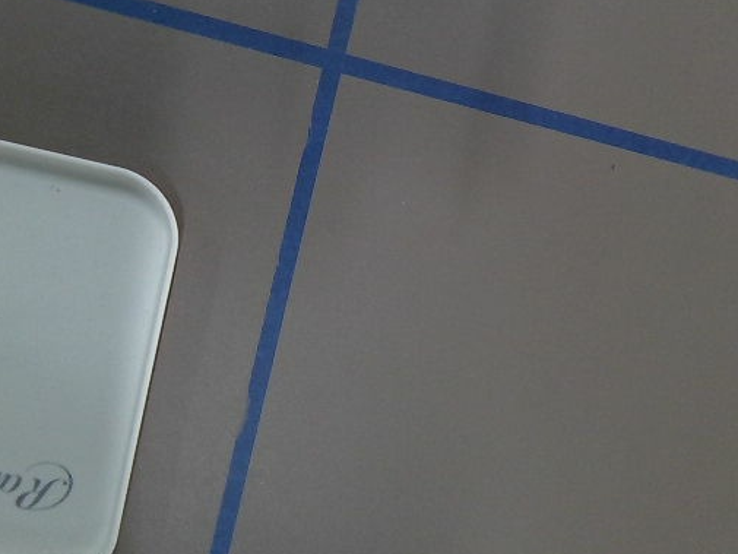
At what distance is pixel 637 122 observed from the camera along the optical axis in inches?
14.88

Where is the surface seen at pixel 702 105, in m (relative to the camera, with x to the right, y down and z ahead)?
(0.185, -0.095, 0.383)

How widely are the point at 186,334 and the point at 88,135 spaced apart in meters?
0.112

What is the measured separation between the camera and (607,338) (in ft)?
1.284

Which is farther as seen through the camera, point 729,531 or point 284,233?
point 729,531

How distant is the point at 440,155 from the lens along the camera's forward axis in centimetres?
36.3

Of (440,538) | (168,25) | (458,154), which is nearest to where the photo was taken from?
(168,25)

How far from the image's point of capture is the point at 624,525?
0.408 m

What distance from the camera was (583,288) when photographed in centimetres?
38.5

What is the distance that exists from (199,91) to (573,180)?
20.6cm

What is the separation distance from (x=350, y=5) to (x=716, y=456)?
13.25 inches

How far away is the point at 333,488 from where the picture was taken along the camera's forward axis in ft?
1.237

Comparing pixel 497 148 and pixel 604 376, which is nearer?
pixel 497 148

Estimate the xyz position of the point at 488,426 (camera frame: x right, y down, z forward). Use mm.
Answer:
(68, 85, 387)

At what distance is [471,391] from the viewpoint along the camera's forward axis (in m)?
0.382

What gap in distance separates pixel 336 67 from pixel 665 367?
0.832 feet

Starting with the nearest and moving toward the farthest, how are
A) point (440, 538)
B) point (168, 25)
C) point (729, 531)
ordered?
1. point (168, 25)
2. point (440, 538)
3. point (729, 531)

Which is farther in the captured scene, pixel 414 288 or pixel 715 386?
pixel 715 386

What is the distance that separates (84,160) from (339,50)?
0.141 meters

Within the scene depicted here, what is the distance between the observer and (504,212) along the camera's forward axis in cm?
37.3

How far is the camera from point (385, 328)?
0.370m

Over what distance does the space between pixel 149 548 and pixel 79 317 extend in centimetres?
13.3

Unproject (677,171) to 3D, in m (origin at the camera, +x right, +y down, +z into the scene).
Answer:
(0.173, -0.059, 0.385)
